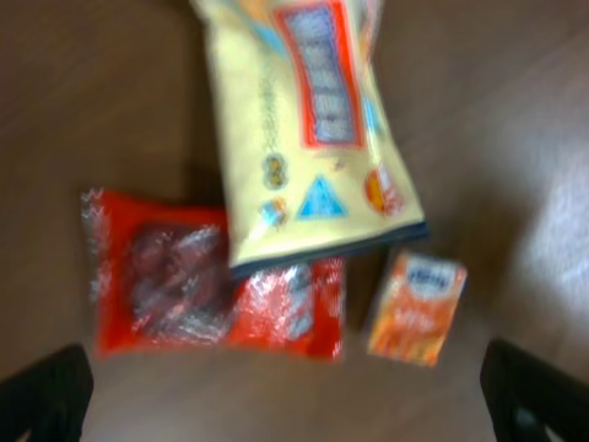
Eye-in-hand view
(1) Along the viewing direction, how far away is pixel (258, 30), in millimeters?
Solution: ~234 mm
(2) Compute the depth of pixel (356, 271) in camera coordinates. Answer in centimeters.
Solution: ~29.7 cm
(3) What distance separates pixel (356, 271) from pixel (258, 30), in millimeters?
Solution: ~176 mm
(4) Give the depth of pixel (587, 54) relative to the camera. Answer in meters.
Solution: ~0.285 m
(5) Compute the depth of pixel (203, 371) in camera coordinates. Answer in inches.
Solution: ~11.8 in
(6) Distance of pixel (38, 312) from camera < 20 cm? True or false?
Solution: false
